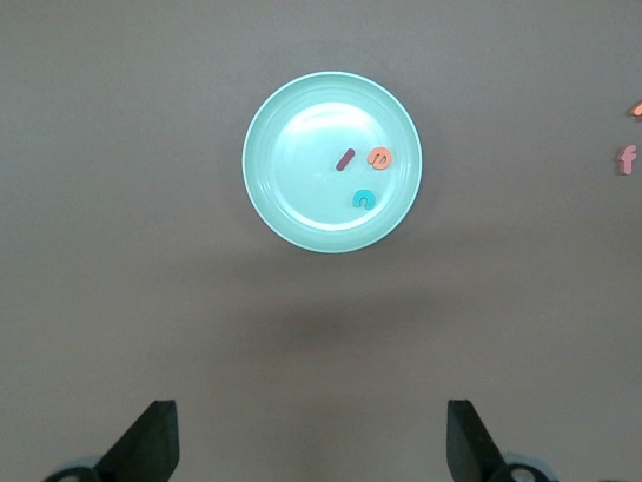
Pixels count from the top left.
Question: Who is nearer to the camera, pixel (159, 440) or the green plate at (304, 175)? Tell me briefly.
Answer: Closer: pixel (159, 440)

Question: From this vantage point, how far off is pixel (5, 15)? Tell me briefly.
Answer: Pixel (5, 15) sits about 19.9 inches away.

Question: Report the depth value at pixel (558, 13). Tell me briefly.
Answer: Its depth is about 19.1 inches.

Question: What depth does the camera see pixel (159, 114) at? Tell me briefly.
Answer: Close to 20.5 inches.

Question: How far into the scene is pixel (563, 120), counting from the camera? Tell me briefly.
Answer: Somewhere near 20.0 inches.

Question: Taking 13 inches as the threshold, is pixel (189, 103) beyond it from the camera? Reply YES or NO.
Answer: YES

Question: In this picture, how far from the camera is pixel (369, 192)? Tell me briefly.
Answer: 20.6 inches or so.

